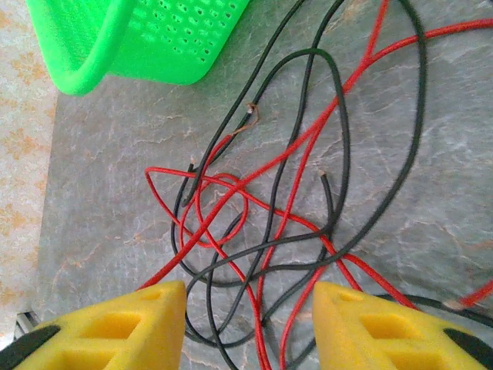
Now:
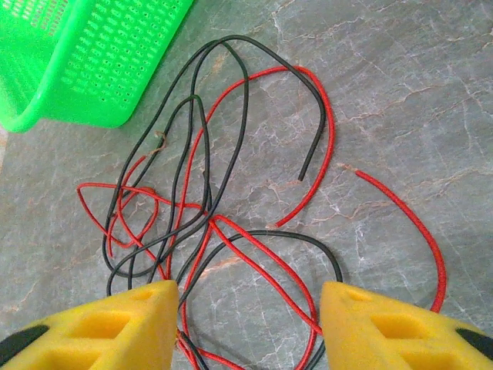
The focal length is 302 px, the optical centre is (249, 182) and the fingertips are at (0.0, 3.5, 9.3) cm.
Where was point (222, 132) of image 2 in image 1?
[357, 121]
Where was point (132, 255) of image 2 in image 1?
[214, 263]
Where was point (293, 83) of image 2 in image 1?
out of view
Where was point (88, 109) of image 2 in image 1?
[158, 62]
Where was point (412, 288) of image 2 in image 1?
out of view
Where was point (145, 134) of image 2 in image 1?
[236, 107]
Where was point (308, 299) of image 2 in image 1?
out of view
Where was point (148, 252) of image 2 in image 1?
[232, 263]
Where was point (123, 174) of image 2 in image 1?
[205, 161]
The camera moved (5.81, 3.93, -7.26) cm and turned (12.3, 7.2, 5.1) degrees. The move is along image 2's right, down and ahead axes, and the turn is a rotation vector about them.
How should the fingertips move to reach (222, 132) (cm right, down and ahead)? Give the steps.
In image 1: (357, 121)
Lens distortion: small
Without the rotation = (357, 121) rotated by (-12.3, -7.2, -5.1) degrees = (311, 180)
Disparity in x = 311 - 222 = 89 px
Pixels from centre = 311 - 249 = 62 px
Depth = (focal length × move right - pixels from centre × move ahead) / disparity = (302 × 5.81 - 62 × (-7.26)) / 89 = (1754.62 - (-450.12)) / 89 = 2204.74 / 89 = 24.8 cm
Right of the camera = (x - centre x) × depth / focal length = (222 - 249) × 24.8 / 302 = -2.2 cm
Down from the camera = (y - centre y) × depth / focal length = (132 - 182) × 24.8 / 302 = -4.1 cm
From the fingertips = (right, down, depth) - fingertips = (-2.2, -4.1, 24.8) - (0.0, 3.5, 9.3) = (-2.2, -7.6, 15.5) cm
Between the fingers? no
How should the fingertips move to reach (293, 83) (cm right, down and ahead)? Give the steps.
In image 1: out of view, so can't triangulate
Estimated depth ≈ 21.5 cm
Right of the camera = (x - centre x) × depth / focal length = (293 - 249) × 21.5 / 302 = 3.1 cm
Down from the camera = (y - centre y) × depth / focal length = (83 - 182) × 21.5 / 302 = -7.0 cm
From the fingertips = (right, down, depth) - fingertips = (3.1, -7.0, 21.5) - (0.0, 3.5, 9.3) = (3.1, -10.5, 12.2) cm
Between the fingers? no
